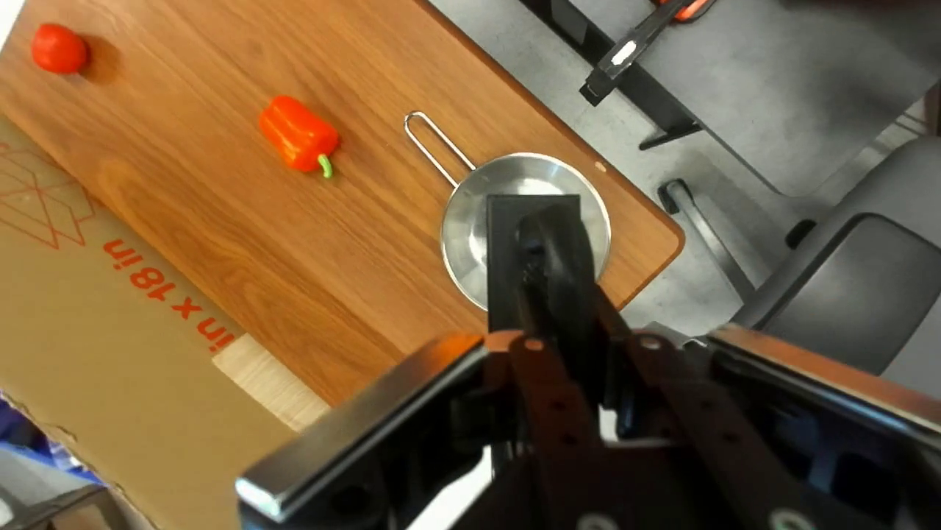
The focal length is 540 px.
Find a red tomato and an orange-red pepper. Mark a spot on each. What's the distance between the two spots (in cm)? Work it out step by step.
Red tomato: at (60, 52), depth ~ 47.4 cm
Orange-red pepper: at (298, 133), depth ~ 43.7 cm
Gap in the image plane ~ 23.5 cm
Depth gap = 47.4 - 43.7 = 3.7 cm
Straight-line distance = sqrt(gap in the image plane**2 + depth gap**2) = sqrt(23.5**2 + 3.7**2) = 23.8 cm
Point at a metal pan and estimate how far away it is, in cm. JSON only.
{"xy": [520, 174], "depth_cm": 44.0}
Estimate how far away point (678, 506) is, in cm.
8.2
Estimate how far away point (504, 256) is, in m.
0.177
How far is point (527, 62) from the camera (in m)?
1.124
